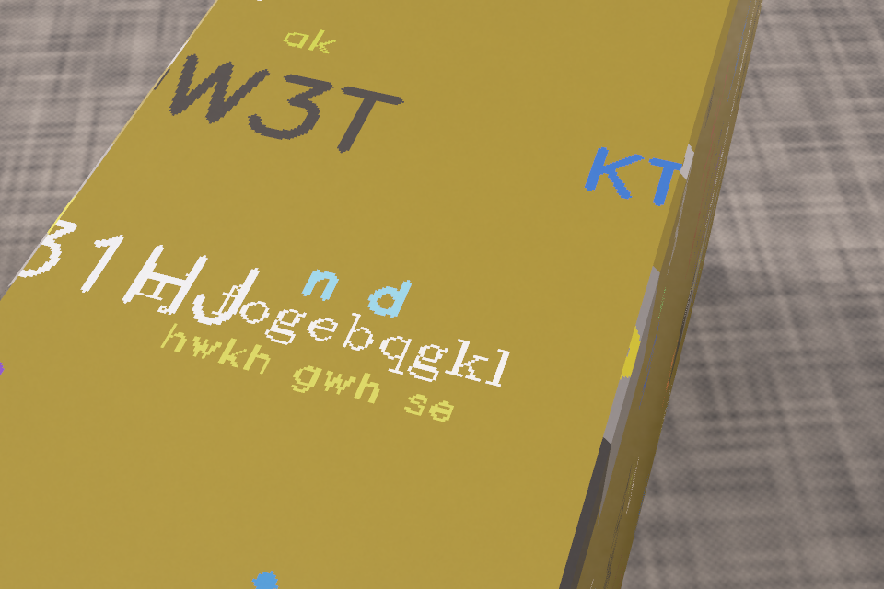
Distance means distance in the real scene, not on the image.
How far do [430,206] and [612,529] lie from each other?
0.188ft

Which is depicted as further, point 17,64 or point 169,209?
point 17,64

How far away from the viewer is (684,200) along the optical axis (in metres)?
0.140

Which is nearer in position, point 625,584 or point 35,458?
point 35,458

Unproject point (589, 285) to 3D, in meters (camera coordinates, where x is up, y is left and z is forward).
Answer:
(0.001, -0.014, 0.122)

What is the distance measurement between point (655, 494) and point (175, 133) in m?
0.225

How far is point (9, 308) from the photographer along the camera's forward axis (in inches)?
4.74

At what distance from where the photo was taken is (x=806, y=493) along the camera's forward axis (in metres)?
0.333

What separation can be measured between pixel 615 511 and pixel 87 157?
0.301m

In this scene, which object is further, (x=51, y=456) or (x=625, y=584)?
(x=625, y=584)

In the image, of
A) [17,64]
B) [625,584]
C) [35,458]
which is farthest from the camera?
[17,64]

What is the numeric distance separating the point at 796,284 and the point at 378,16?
259mm

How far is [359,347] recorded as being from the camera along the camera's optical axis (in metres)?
0.117

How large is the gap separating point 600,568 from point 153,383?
2.59 inches

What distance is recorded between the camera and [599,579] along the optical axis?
0.520ft

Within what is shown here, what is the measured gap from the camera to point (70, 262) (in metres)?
0.124

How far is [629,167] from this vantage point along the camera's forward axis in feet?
0.436

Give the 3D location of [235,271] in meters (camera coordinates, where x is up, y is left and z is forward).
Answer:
(0.002, 0.020, 0.123)

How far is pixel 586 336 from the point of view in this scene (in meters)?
0.118

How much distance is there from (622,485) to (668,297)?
2.4 cm

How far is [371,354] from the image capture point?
0.383 feet

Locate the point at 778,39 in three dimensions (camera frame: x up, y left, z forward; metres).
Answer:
(0.091, -0.120, 0.458)

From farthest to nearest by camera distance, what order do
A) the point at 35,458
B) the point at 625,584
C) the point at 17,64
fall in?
1. the point at 17,64
2. the point at 625,584
3. the point at 35,458
